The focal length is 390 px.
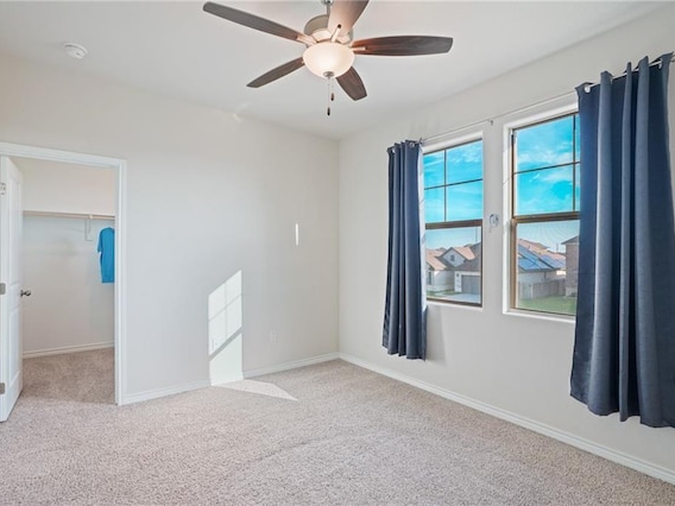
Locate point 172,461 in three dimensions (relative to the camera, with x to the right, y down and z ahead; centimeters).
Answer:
(-101, 128, 236)

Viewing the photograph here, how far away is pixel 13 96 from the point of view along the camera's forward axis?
281 centimetres

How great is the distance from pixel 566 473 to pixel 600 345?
782 millimetres

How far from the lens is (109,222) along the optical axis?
17.0ft

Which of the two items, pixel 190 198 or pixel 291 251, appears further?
pixel 291 251

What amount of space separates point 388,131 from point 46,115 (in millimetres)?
3007

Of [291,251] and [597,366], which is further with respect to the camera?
[291,251]

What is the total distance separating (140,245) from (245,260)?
101 cm

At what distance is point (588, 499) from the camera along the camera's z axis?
81.5 inches

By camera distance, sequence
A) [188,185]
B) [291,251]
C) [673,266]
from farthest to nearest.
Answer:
1. [291,251]
2. [188,185]
3. [673,266]

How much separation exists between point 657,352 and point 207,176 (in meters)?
3.64

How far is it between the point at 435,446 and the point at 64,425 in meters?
2.65

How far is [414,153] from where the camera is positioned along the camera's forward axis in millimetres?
3651

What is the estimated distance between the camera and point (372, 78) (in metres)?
3.14

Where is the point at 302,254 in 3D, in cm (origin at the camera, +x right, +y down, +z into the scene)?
(-41, 2, 444)

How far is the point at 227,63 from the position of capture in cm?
288

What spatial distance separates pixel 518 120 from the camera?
117 inches

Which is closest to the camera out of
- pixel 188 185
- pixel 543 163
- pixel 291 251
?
pixel 543 163

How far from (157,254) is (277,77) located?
6.35ft

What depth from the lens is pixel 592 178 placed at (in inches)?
97.4

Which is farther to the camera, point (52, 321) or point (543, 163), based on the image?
point (52, 321)

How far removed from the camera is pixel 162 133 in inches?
136

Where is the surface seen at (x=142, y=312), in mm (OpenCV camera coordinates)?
(-1703, 522, 3341)
